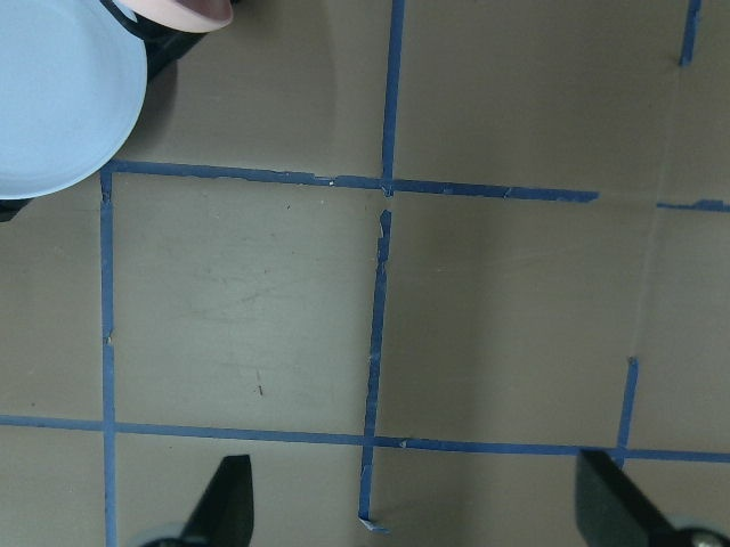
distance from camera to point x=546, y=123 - 422 millimeters
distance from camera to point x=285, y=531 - 501 millimeters
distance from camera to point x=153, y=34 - 365 millimeters
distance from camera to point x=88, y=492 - 490 millimeters
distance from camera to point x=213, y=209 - 432 millimeters
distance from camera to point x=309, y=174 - 428 millimeters
